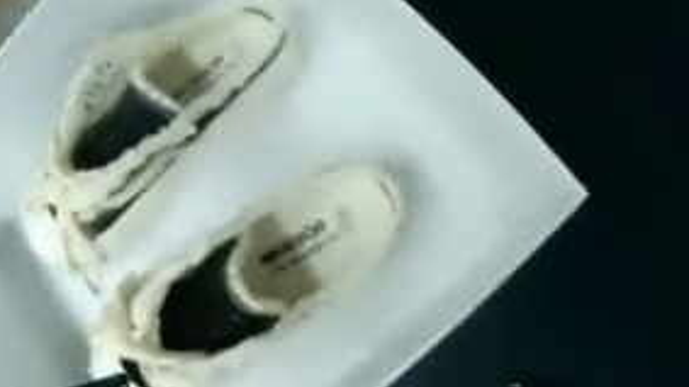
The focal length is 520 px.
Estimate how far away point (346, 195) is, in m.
0.34
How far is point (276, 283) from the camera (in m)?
0.35
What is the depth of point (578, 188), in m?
0.21
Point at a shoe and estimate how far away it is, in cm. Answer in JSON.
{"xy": [181, 324], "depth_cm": 31.5}
